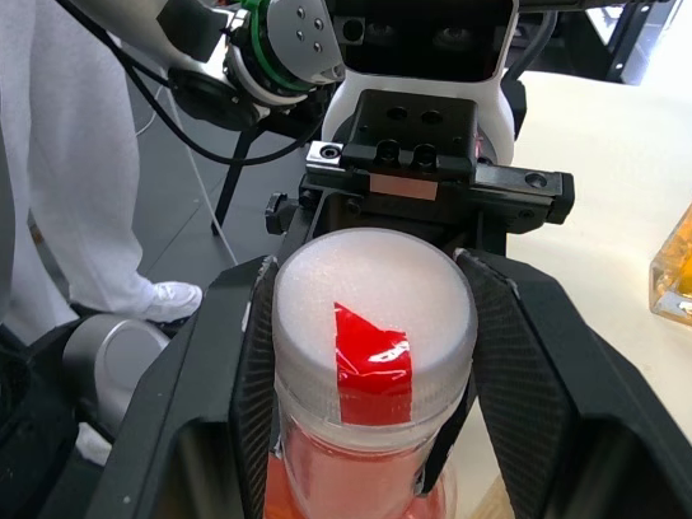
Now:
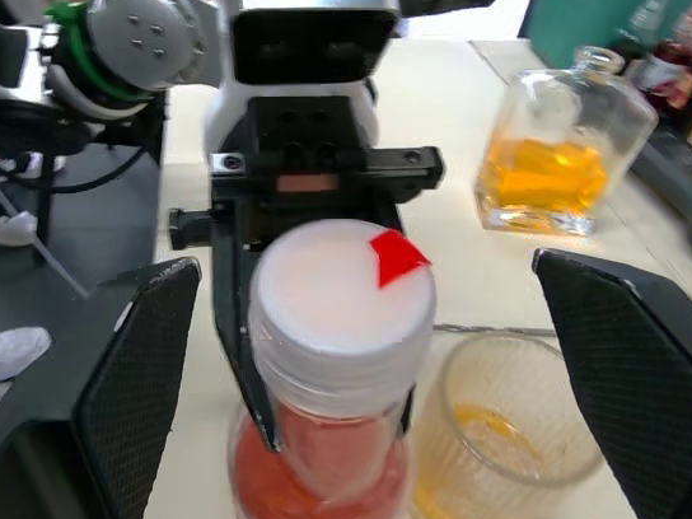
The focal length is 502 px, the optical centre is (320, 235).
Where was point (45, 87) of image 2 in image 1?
[224, 64]
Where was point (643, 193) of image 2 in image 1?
out of view
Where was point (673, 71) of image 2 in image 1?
out of view
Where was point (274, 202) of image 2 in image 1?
[363, 203]
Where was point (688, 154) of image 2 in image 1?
out of view
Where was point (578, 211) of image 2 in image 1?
out of view
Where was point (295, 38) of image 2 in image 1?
[404, 24]
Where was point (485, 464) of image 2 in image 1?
out of view
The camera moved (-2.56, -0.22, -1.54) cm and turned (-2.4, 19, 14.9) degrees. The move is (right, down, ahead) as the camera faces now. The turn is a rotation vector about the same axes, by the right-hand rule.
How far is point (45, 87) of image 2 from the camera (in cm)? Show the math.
Same point in image 1: (224, 64)
Lens distortion: small
Corrected for the turn = (224, 64) rotated by (2.4, -19, -14.9) degrees = (-23, 72)
Parallax in x = -23 - 45 = -68 px
Pixels from centre = -23 - 320 = -343 px
Depth = (focal length × move right - pixels from centre × move ahead) / parallax = (502 × (-2.56) - (-343) × (-1.54)) / (-68) = (-1285.12 - 528.22) / (-68) = -1813.34 / (-68) = 26.7 cm
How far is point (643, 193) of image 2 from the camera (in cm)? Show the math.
Same point in image 1: out of view, so can't triangulate
Estimated depth ≈ 46.5 cm
